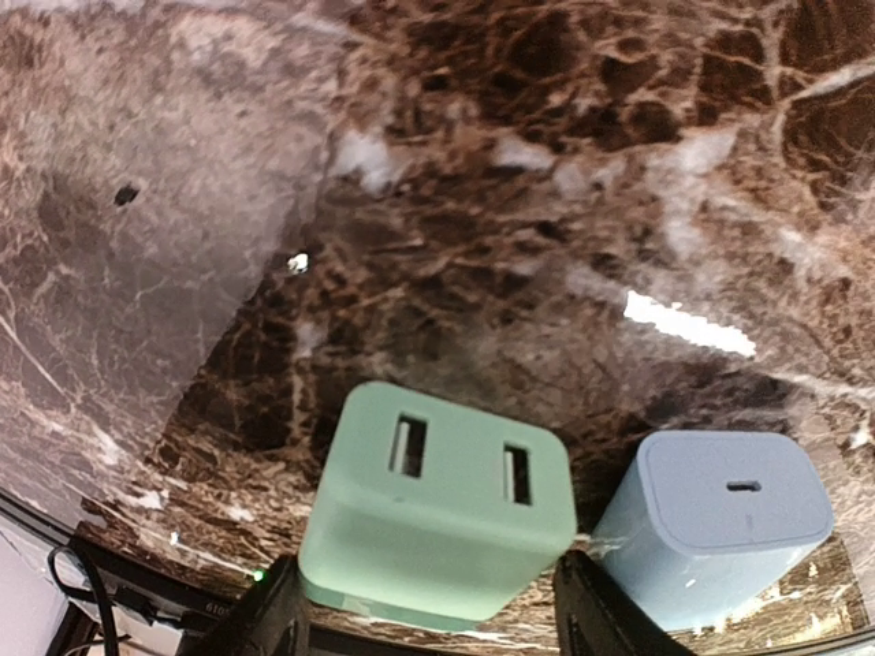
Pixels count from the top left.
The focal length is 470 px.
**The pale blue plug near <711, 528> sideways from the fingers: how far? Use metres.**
right by 0.046 metres

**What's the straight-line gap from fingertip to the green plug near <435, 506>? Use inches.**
1.6 inches

